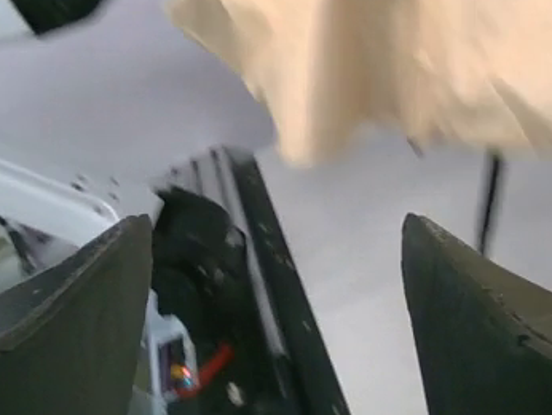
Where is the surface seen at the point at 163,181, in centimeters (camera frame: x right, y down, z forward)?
(-15.6, -3.8, 85.6)

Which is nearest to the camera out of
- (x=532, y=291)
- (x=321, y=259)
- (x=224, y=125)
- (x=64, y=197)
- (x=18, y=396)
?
(x=18, y=396)

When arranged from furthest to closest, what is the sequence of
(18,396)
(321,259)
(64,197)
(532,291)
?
(321,259) → (64,197) → (532,291) → (18,396)

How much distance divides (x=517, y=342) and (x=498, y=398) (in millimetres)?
12

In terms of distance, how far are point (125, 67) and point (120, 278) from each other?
0.685 meters

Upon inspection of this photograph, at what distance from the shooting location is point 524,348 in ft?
0.257

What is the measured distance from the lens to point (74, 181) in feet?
1.629

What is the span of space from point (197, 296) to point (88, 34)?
38.2 centimetres

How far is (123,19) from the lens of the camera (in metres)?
0.725

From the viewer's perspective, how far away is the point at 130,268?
0.128 meters

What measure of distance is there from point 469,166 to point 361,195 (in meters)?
0.118

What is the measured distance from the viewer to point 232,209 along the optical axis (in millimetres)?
750

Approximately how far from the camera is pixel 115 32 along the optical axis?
0.732m

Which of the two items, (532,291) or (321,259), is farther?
(321,259)

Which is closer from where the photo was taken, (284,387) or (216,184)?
(284,387)

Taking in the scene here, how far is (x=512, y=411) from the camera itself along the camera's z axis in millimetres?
83

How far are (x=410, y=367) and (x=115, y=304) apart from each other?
0.428 metres

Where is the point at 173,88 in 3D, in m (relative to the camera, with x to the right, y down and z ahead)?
(-0.133, -0.154, 0.789)

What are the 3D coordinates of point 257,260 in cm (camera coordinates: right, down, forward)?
(-2.1, 5.5, 67.3)

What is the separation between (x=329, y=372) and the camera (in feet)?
1.767

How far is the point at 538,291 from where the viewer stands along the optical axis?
0.098 meters

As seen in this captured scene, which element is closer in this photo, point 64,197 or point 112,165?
point 64,197

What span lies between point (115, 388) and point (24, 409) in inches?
1.69
